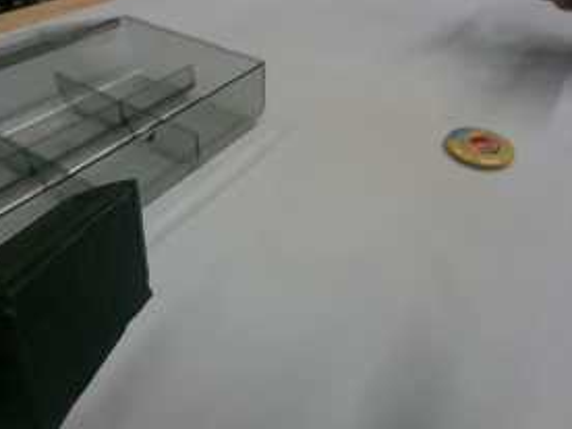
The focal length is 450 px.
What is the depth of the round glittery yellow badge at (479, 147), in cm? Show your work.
True size ≈ 4.3 cm
Endpoints: (445, 136), (512, 158)
Size in the image = √((512 - 445)² + (158 - 136)²) = 71 px
Distance = focal length · true size / size in the image = 450 · 4.3 / 71 = 27.3 cm
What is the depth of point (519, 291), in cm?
20.8
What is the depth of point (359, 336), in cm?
18.6
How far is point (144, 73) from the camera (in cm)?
33.4
